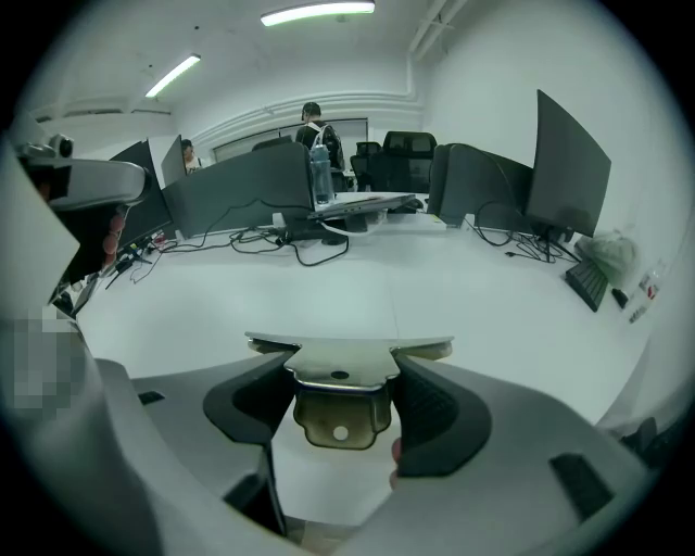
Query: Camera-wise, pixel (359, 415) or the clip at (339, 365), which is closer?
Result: Pixel (359, 415), by the look of it.
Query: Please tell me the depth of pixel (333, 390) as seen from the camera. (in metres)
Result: Somewhere near 0.070m.
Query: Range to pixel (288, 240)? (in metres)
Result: Around 0.346m.
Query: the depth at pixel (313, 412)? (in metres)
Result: The camera is 0.071m from pixel (313, 412).
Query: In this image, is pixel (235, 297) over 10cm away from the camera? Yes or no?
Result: Yes
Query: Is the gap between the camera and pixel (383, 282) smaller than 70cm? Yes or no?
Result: Yes
